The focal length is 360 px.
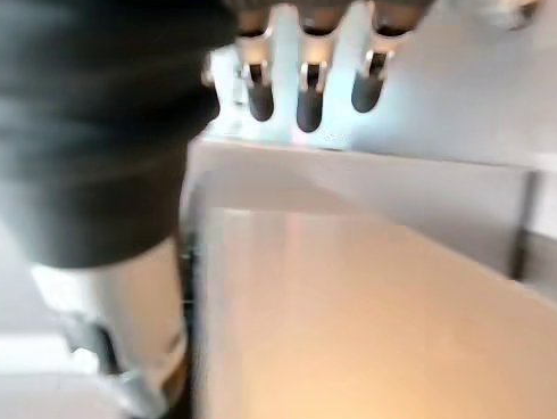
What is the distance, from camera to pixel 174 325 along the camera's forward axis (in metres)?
0.118

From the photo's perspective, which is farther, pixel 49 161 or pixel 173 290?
pixel 173 290

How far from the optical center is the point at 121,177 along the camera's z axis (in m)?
0.068

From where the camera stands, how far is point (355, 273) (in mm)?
143

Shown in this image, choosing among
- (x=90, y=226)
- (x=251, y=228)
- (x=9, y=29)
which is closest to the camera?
(x=9, y=29)

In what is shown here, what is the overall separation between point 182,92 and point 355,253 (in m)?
0.114

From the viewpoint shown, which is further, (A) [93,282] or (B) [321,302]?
(B) [321,302]

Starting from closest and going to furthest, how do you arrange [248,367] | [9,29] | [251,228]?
[9,29] < [248,367] < [251,228]

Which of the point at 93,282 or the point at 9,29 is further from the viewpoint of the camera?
the point at 93,282

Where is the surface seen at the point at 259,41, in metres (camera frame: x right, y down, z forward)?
(-0.008, -0.071, 0.152)

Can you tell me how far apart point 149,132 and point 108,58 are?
0.015 meters

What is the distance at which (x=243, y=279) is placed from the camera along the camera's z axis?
15.0cm

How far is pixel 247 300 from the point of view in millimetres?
138

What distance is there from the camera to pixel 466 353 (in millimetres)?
110

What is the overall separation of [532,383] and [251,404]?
0.090 m

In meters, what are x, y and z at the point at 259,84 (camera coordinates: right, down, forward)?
(-0.010, -0.066, 0.189)

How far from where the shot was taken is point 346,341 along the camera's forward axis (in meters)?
0.111

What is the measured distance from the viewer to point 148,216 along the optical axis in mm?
78

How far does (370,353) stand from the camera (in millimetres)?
109

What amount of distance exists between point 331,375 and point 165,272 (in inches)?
2.29

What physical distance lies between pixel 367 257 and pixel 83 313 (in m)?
0.112

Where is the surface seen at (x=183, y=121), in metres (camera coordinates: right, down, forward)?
(-0.018, -0.017, 0.068)

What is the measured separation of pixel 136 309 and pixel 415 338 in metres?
0.083
